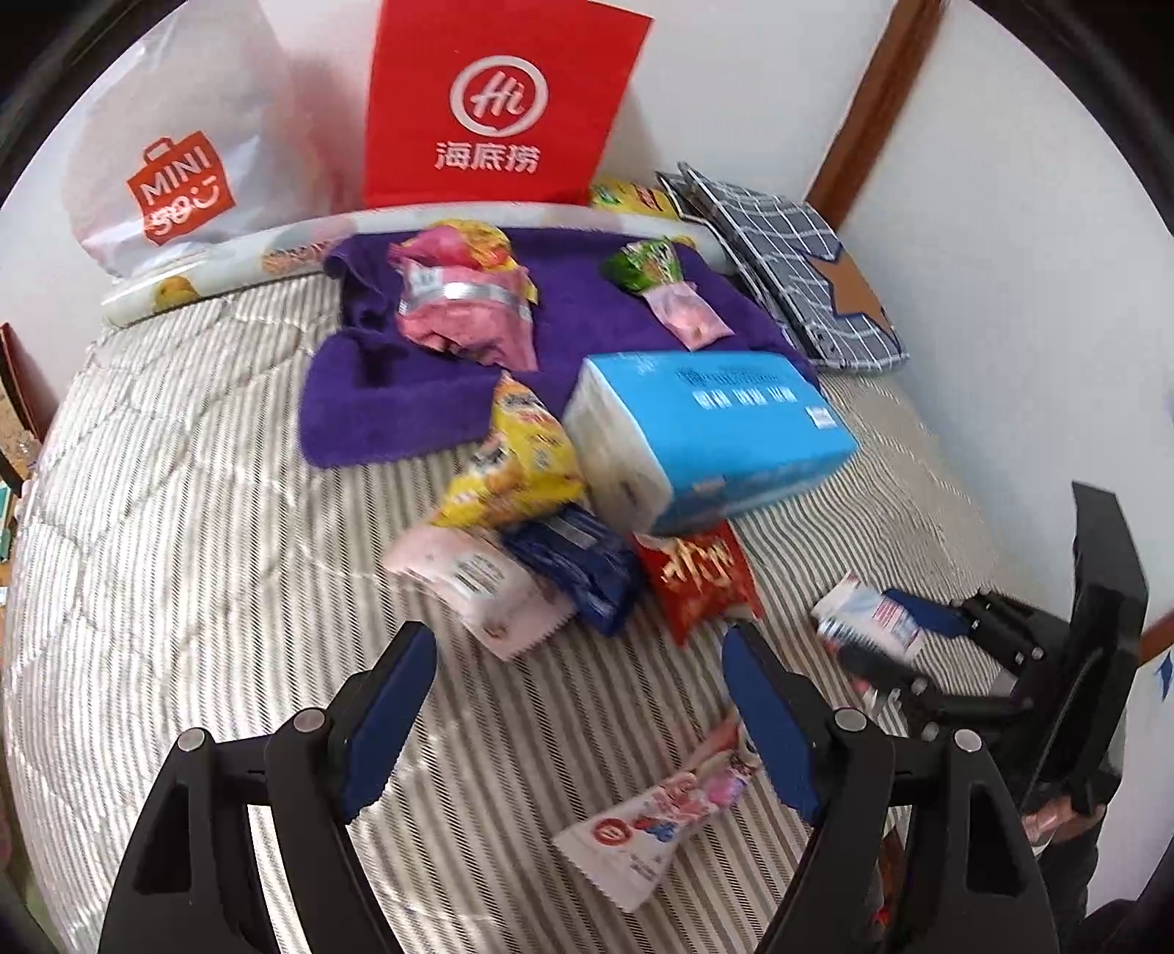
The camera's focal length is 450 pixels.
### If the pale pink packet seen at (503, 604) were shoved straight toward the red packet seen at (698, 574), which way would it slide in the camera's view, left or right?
Right

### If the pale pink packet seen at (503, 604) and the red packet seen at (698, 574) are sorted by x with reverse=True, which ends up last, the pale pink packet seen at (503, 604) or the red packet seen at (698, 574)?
The pale pink packet

